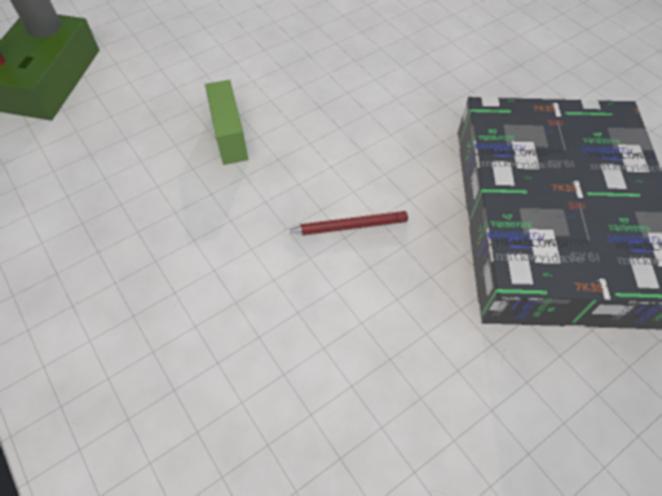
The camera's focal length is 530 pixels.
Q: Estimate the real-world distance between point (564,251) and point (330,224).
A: About 17.5 centimetres.
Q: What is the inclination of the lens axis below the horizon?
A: About 58 degrees.
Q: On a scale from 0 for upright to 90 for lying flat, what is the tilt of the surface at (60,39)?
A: About 87 degrees.
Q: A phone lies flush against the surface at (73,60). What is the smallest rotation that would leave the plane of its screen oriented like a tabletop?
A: About 90 degrees.
